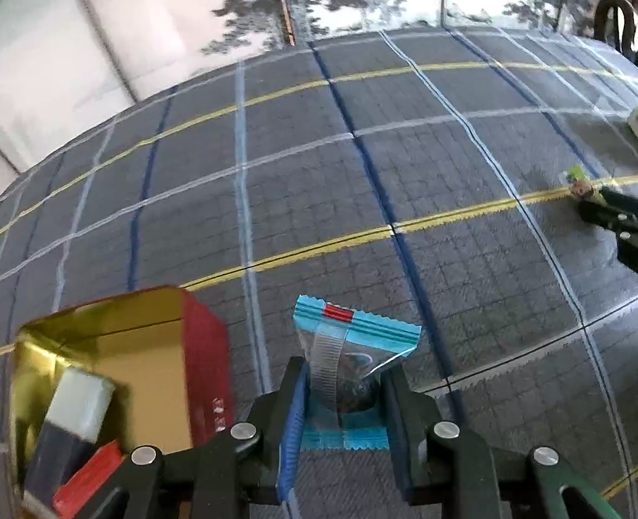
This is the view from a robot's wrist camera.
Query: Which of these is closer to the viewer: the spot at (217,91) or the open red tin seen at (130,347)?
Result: open red tin seen at (130,347)
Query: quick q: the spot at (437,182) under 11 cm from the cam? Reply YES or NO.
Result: NO
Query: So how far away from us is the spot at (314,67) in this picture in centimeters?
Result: 36.7
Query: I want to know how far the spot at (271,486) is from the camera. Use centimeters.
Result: 5.9
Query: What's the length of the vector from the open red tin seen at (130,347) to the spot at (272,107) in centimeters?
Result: 26.7
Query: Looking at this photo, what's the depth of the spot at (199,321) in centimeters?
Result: 17.4
